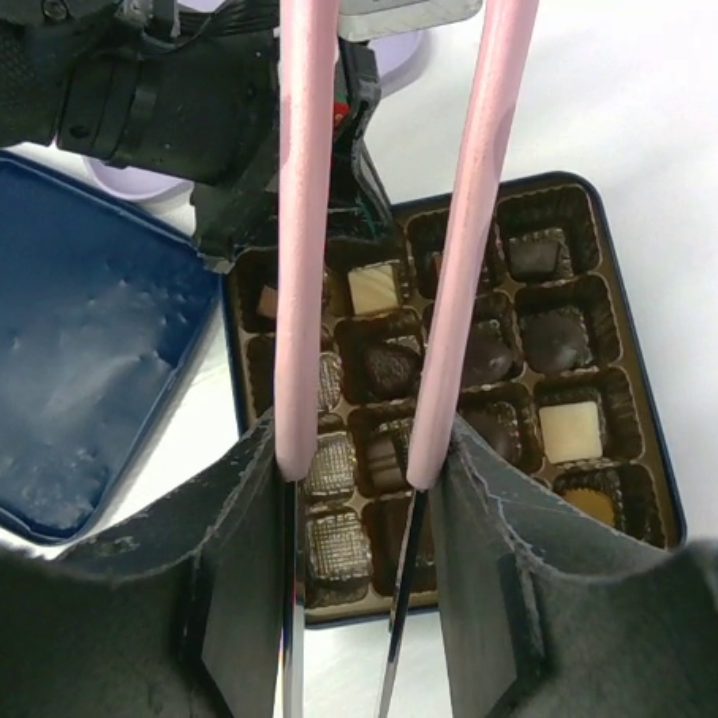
**What is the projected distance from the fingertips to the chocolate located at column 555, row 334 along the approach direction? In centimeters, please. Roughly is fine. Format: JSON**
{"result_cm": 13}

**Estimate how far from the lens the blue lid is. In centimeters, please. Roughly is fine. Format: JSON**
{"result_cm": 39}

**Left or right of the gripper: the chocolate located at column 555, row 334? Format: JSON**
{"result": "right"}

**How far across, left or right, is the blue lid from the jaws? In centimeters, please. Roughly is fine. Format: JSON Use signs: + is right.**
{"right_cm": -20}

